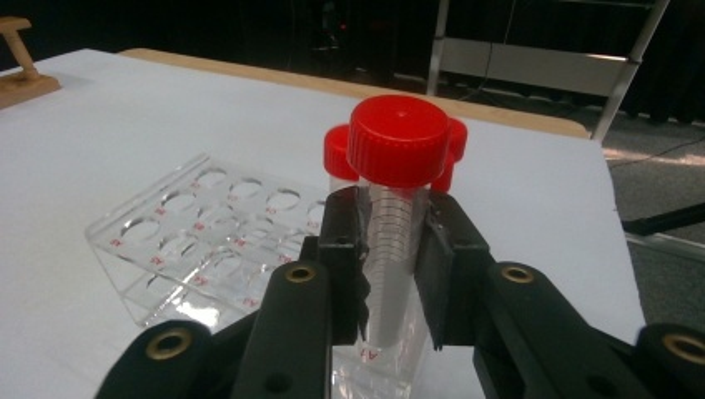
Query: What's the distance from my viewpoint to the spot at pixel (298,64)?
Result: 1.63 metres
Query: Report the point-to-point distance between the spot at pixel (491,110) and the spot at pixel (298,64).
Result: 1.31 metres
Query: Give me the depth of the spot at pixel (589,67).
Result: 1.42 metres
